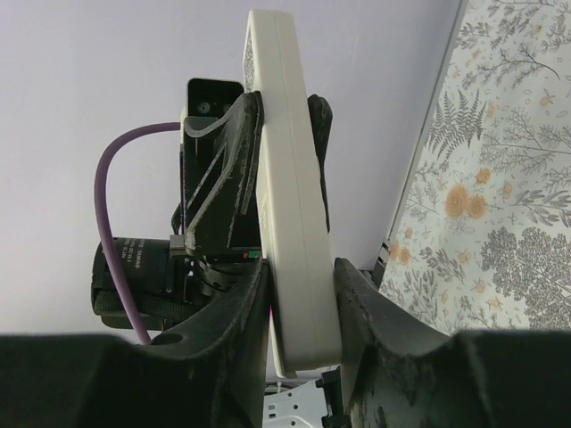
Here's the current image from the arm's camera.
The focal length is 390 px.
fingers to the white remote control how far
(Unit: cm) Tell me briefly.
Close to 3.2cm.
